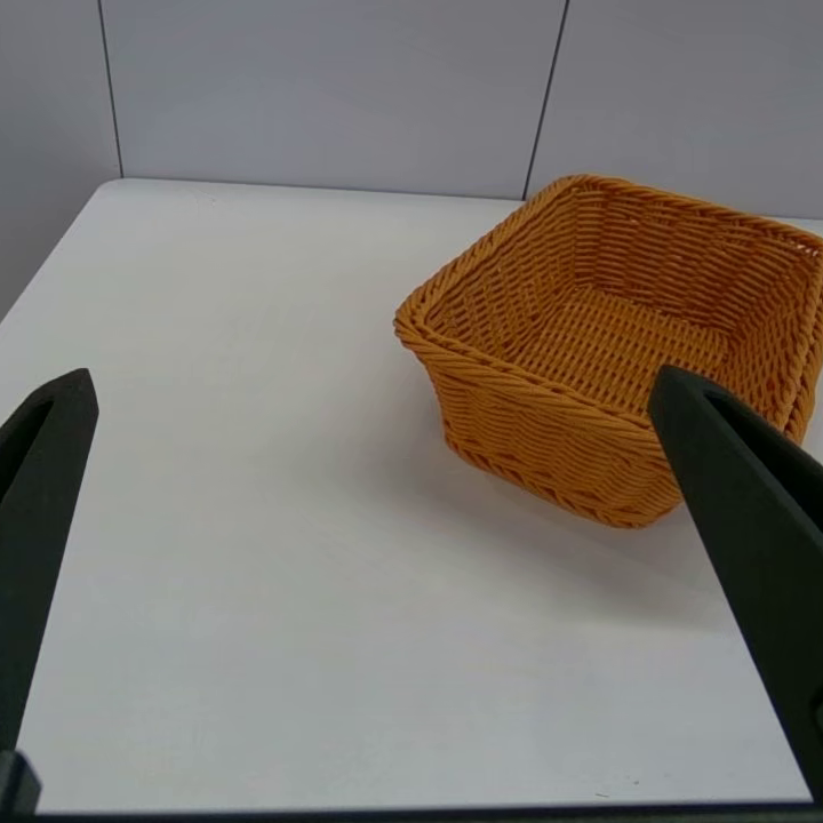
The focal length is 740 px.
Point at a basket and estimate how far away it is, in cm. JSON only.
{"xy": [625, 278], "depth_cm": 56.6}
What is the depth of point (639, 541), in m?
0.393
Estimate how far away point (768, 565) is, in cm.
9.0
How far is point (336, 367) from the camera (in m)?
0.491
